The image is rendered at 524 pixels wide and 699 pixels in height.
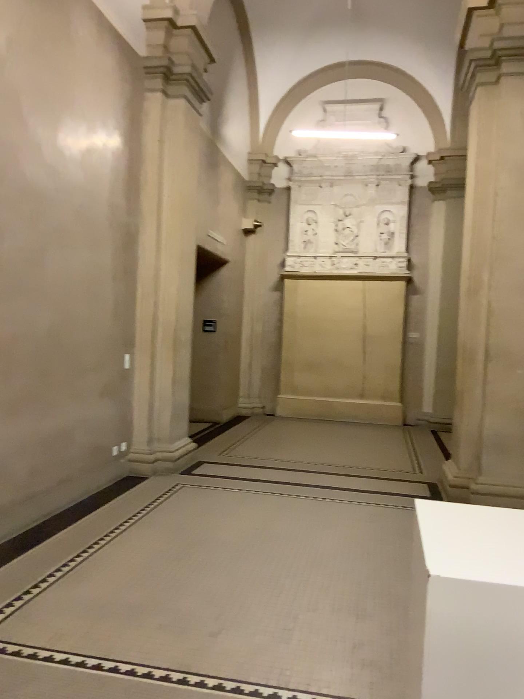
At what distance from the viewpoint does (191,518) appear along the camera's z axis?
4.53 m

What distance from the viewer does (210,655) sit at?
265 centimetres

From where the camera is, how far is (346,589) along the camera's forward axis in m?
3.37

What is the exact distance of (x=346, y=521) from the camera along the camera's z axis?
15.1 feet

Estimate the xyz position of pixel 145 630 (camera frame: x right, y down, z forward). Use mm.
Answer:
(-582, 1390, 2846)

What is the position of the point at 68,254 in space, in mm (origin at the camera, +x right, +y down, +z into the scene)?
(-1575, -755, 4684)

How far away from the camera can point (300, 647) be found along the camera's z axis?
2.75m

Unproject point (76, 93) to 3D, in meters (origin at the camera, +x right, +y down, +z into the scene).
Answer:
(-1.55, -2.11, 4.81)

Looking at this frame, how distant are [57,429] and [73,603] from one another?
1.76 metres

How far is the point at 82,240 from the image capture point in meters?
4.92

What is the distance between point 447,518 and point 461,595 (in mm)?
402

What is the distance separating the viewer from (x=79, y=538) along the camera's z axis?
4051 mm

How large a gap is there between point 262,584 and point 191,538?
0.88 metres

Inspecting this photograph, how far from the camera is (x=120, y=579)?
342 centimetres

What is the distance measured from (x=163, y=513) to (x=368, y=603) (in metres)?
1.98

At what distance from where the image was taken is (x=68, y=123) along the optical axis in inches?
184

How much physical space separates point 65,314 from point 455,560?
3.96 metres
